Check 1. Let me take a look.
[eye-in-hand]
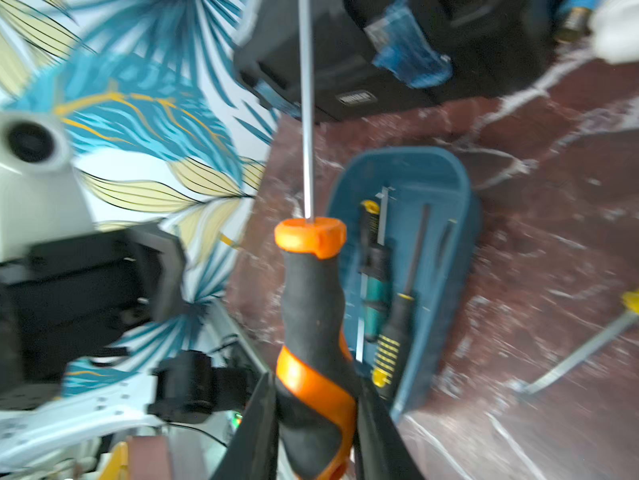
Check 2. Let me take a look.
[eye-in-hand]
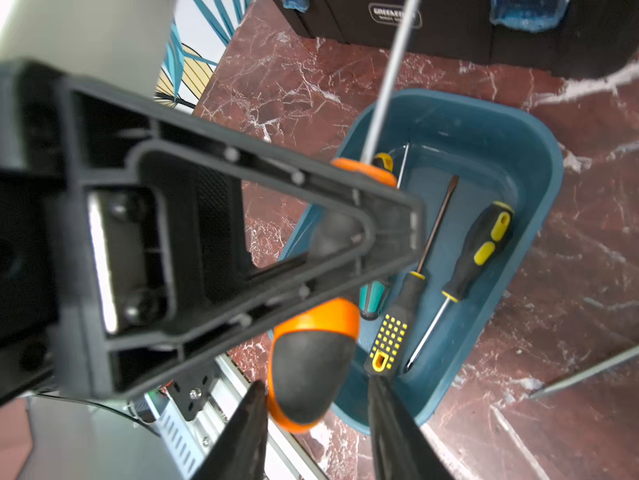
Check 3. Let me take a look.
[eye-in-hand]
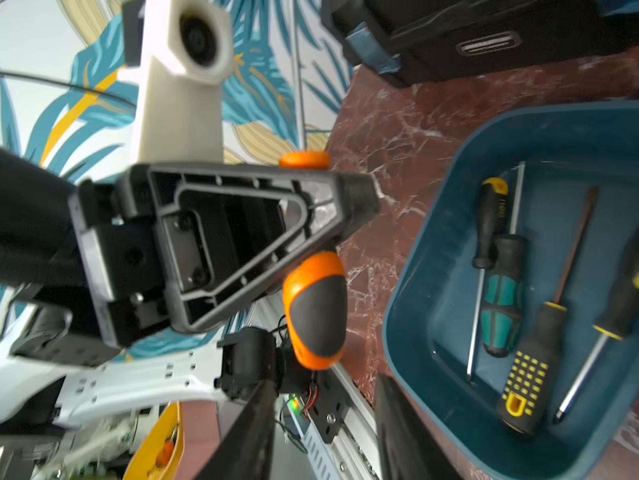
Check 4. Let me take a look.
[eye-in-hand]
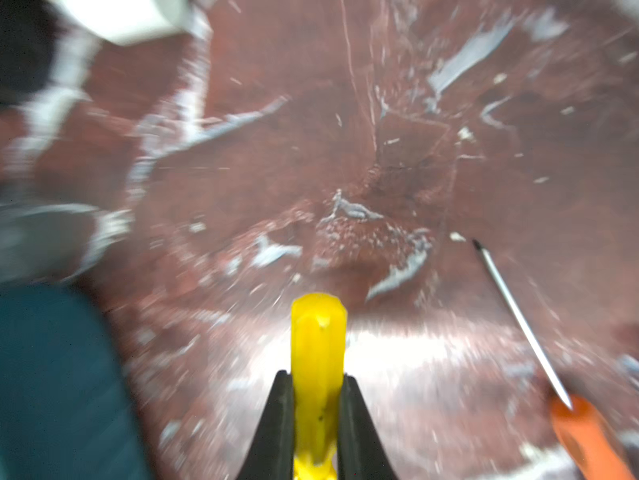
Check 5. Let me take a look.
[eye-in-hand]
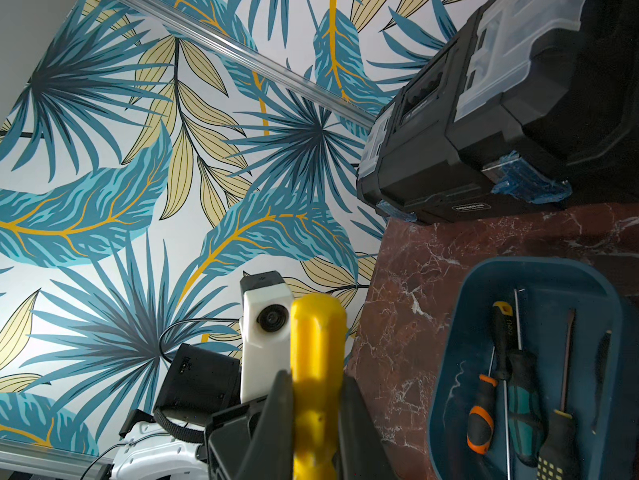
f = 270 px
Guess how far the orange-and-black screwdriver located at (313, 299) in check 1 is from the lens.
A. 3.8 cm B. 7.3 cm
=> B. 7.3 cm
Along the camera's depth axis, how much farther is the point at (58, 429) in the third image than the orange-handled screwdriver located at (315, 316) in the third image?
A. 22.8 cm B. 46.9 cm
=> A. 22.8 cm
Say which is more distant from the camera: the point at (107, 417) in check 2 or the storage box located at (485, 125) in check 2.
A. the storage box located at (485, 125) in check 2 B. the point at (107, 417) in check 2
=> B. the point at (107, 417) in check 2
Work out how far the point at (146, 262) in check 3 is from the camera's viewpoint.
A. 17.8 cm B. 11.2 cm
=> B. 11.2 cm
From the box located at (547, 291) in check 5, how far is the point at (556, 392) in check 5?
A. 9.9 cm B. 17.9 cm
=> A. 9.9 cm
